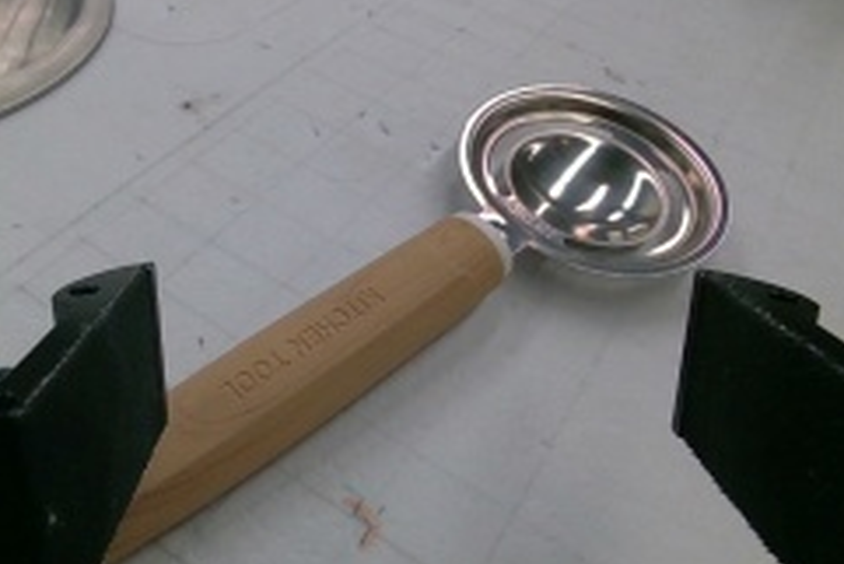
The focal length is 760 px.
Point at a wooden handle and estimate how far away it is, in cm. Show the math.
Pixel: (260, 397)
Opposite edges: (256, 335), (320, 426)
Span in the image = √((320 - 256)² + (426 - 335)²) = 111 px
Actual span ≈ 2.2 cm
Distance from the camera = focal length × actual span / span in the image = 760 × 2.2 / 111 = 15.1 cm
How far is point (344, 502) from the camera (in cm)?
14.4
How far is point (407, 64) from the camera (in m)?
0.261
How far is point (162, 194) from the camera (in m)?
0.202
